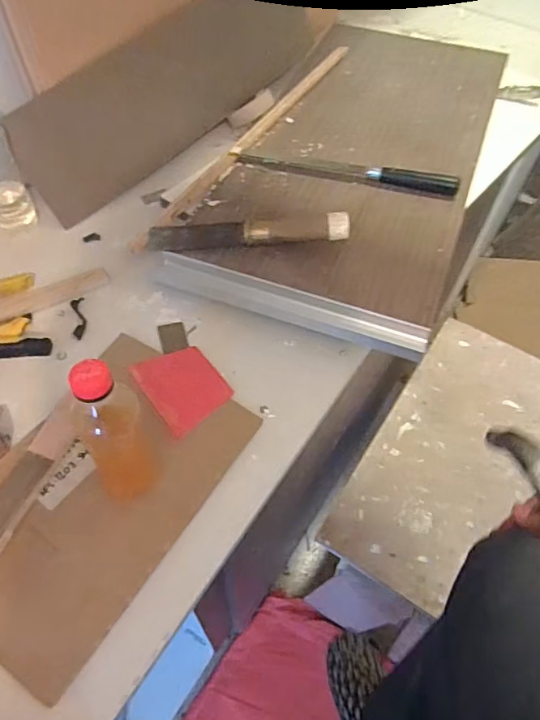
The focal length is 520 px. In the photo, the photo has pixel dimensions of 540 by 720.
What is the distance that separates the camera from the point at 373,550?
860mm

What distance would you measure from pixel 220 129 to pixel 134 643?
0.76 m

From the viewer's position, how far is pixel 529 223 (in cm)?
192.9

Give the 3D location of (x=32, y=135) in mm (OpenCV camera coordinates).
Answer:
(-315, -296, 688)

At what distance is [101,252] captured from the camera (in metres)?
0.70

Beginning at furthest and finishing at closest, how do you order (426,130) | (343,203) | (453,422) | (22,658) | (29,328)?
(453,422)
(426,130)
(343,203)
(29,328)
(22,658)

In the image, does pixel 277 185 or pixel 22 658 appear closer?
pixel 22 658

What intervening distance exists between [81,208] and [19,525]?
1.612 feet

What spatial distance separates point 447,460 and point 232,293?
571 millimetres

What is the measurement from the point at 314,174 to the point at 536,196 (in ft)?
4.88

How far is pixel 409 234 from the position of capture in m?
0.68

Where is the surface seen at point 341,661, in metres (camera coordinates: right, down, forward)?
(0.111, 0.465, 0.804)

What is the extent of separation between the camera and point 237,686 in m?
1.17

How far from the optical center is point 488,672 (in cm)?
44.6

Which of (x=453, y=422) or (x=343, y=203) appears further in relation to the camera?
(x=453, y=422)

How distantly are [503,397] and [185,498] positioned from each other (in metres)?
0.79

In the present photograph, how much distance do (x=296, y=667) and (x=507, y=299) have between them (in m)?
1.31

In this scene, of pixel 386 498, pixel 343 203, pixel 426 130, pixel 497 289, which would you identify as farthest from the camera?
pixel 497 289

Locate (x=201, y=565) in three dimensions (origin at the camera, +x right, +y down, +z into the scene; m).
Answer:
(-0.064, 0.192, 0.485)

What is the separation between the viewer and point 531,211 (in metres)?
1.92

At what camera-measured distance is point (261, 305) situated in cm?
65.1

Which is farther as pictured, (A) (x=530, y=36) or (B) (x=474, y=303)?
(B) (x=474, y=303)

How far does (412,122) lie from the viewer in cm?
83.2
